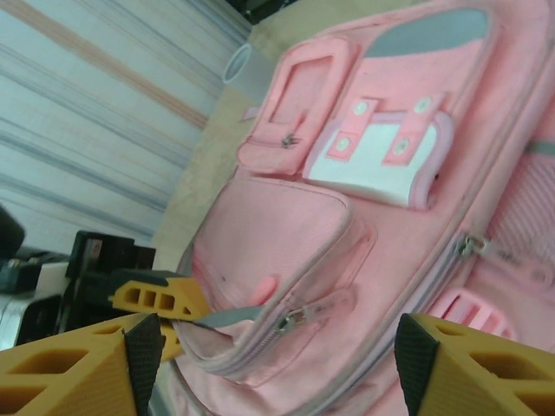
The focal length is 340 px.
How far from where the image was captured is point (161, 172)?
79.1cm

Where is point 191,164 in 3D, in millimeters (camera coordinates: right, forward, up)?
(-193, 745, 94)

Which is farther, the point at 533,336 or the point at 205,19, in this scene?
the point at 205,19

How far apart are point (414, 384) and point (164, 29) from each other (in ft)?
2.767

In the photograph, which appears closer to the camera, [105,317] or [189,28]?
[105,317]

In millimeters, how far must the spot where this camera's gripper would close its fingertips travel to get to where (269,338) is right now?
102

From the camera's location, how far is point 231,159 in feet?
1.956

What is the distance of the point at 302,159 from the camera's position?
1.009 ft

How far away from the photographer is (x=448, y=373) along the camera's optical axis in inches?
2.64

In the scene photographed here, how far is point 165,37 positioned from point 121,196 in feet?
1.200

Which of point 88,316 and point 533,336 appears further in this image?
point 88,316

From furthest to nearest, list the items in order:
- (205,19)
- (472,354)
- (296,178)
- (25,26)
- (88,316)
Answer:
(205,19) → (25,26) → (296,178) → (88,316) → (472,354)

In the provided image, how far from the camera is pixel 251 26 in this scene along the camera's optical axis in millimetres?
832

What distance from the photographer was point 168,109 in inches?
30.54

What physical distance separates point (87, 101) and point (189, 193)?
28.4 cm

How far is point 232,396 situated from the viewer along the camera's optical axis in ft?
0.684

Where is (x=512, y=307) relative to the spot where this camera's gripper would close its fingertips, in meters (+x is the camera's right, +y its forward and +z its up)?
(0.123, 0.084, -0.017)

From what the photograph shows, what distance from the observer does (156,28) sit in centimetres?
73.5

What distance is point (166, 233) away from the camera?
702mm

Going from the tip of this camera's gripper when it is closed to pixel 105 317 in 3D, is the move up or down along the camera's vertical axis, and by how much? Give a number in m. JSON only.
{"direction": "down", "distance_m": 0.038}

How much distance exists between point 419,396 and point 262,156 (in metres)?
0.289

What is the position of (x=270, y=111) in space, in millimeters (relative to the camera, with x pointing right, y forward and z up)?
(-10, 379, 107)

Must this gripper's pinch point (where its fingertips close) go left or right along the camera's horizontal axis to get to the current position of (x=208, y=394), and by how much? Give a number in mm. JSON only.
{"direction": "left", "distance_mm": 45}

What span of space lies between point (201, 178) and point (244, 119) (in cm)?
14.4

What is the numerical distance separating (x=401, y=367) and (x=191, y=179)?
26.13 inches

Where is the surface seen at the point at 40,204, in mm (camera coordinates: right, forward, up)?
(-478, 671, 4)

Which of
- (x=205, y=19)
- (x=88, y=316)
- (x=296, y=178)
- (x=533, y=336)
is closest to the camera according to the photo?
(x=533, y=336)
